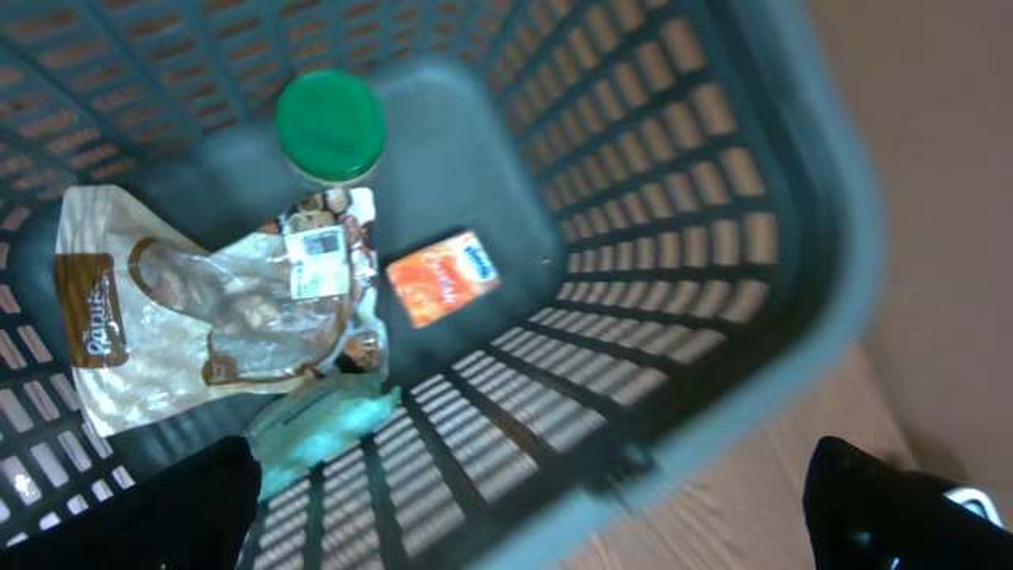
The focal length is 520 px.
Operator: Would lifting the smooth green plastic lid straight up in the picture leave it on the left side of the image?
Robot: yes
Operator: Is the right half of the image free of the smooth green plastic lid?
Robot: yes
